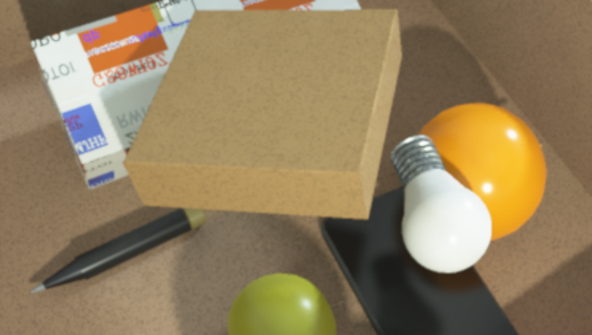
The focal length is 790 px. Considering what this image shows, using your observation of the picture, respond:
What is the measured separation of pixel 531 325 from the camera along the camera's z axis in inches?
18.14

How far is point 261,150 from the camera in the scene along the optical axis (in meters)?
0.364

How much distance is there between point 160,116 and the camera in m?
0.393

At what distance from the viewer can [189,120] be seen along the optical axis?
1.269 ft

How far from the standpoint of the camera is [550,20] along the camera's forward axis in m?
0.492

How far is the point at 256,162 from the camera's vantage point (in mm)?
359

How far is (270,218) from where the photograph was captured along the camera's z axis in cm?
50.0

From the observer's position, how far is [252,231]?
49.4cm

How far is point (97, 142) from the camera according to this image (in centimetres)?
44.6
